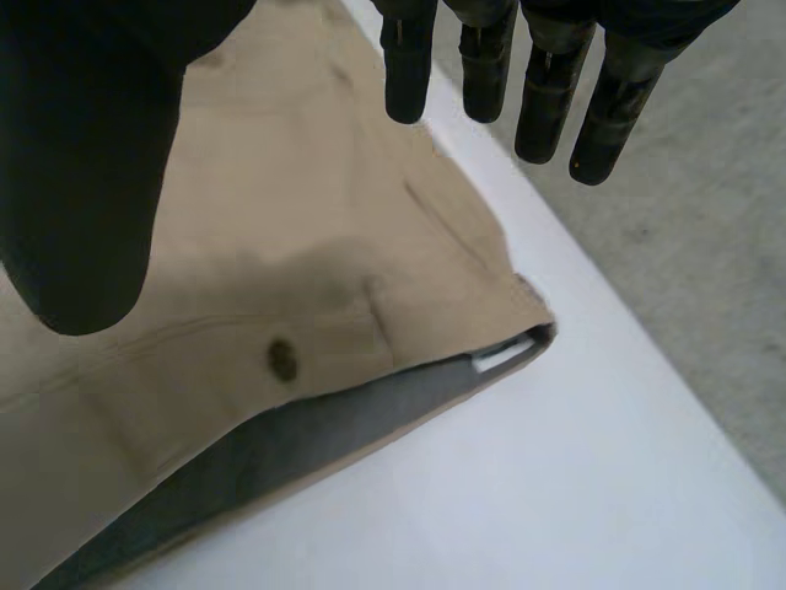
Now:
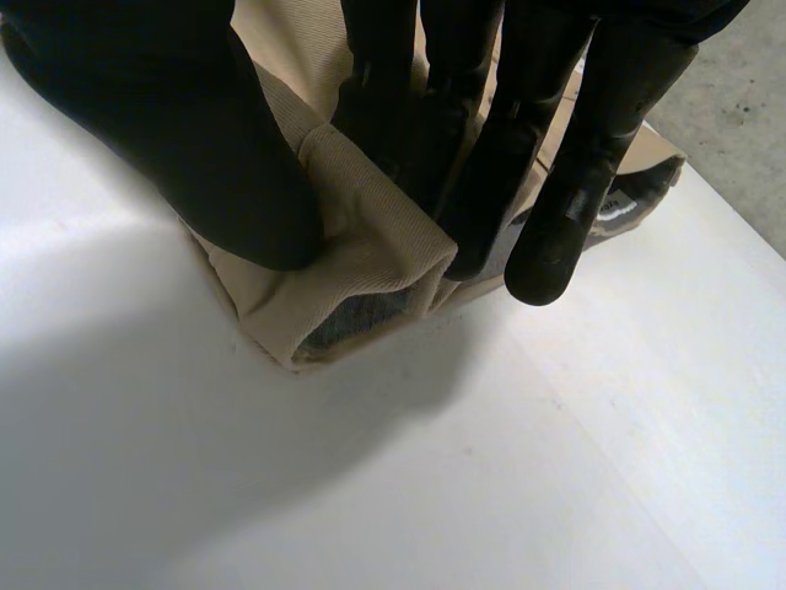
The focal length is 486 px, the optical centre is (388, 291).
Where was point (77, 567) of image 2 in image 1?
out of view
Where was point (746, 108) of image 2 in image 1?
[644, 231]
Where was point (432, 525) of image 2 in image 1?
out of view
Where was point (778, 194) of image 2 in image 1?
[665, 306]
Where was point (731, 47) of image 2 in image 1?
[633, 179]
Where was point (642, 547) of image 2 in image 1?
out of view
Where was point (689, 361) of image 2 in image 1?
[555, 494]
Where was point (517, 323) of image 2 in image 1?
[410, 483]
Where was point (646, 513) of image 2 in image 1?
out of view
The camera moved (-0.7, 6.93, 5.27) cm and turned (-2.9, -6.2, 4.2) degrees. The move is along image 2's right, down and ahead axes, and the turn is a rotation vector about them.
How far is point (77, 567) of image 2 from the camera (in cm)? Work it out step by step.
In image 1: out of view, so can't triangulate
Estimated depth ≈ 8.5 cm
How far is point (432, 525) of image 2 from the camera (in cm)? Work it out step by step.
In image 1: out of view, so can't triangulate
Estimated depth ≈ 12.1 cm
